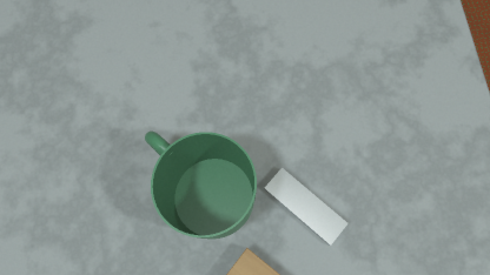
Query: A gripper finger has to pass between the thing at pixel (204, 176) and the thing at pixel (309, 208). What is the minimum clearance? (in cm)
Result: 0.8
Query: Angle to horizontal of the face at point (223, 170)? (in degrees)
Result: 0
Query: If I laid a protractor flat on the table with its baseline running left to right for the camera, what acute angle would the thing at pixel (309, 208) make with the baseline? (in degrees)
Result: 41
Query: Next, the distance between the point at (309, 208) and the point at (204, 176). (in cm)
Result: 9.0
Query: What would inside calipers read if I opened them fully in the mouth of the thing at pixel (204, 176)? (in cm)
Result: 6.9
